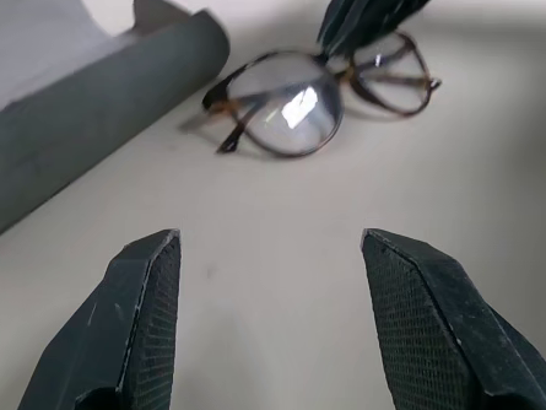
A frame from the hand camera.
**The spot at pixel <517, 160> is less than 0.5 m from camera, true? True or false?**
true

**How far back from the lens is the spot at pixel <211, 143>? [meters]**
0.205

**I need the actual distance from the spot at pixel <392, 88> to the spot at pixel <211, 143>, not the on-screen one. [meters]**
0.103

**What's the straight distance from the spot at pixel <517, 160> over to the spot at pixel <130, 179>? [meters]**
0.167

**the spot at pixel <338, 71> further than 0.1 m from cam
True or false?**
true

**which is nearer, the spot at pixel <152, 91> or the spot at pixel <392, 88>**
spot at pixel <152, 91>

**What distance is the spot at pixel <130, 179> from the camera at? [meters]**
0.184

